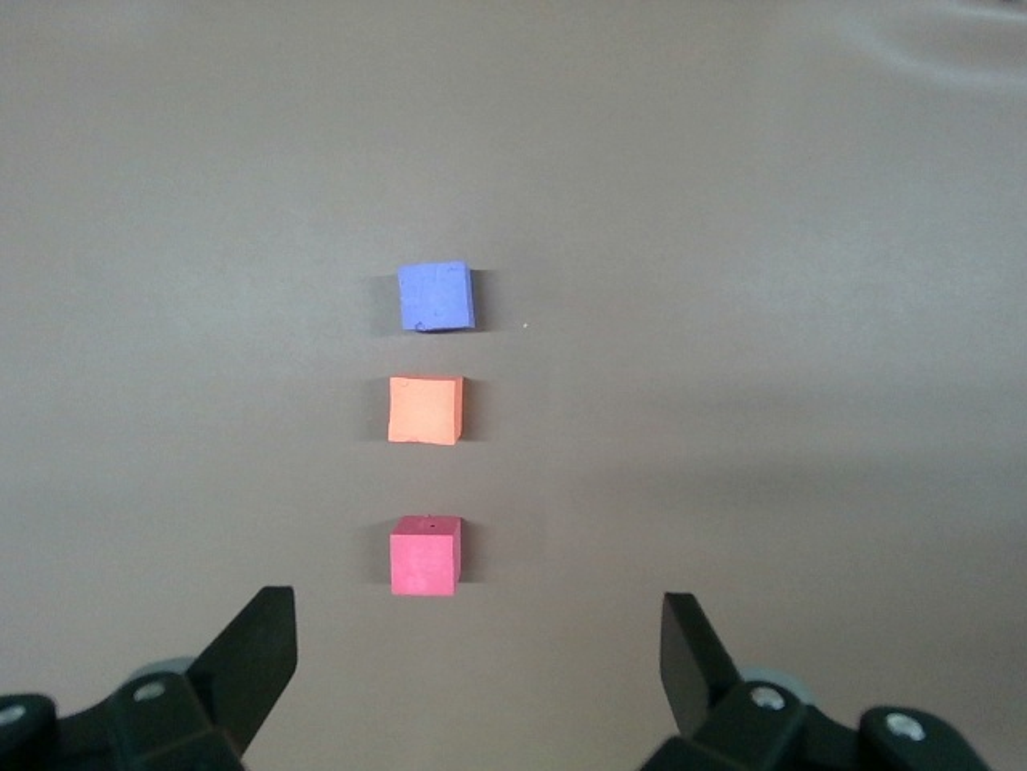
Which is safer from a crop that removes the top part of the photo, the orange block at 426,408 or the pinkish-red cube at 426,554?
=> the pinkish-red cube
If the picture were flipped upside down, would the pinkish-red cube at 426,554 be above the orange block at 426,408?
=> yes
